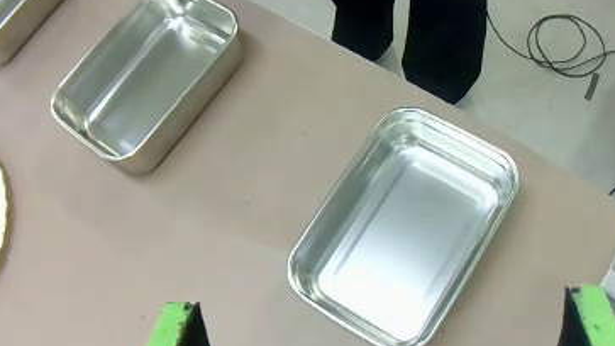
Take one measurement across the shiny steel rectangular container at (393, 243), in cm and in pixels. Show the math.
Real size ≈ 13.0 cm
Edge pixels: (337, 183), (471, 270)
Size in the image = √((471 − 337)² + (270 − 183)²) = 160 px
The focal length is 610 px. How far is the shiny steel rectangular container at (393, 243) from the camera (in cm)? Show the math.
Distance from the camera = focal length × real size / size in the image = 610 × 13.0 / 160 = 49.6 cm
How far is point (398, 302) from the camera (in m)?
0.505
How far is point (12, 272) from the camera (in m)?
0.540
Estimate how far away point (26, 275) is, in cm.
53.8
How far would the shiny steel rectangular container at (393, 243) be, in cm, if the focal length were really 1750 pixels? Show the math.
Distance from the camera = focal length × real size / size in the image = 1750 × 13.0 / 160 = 142.2 cm
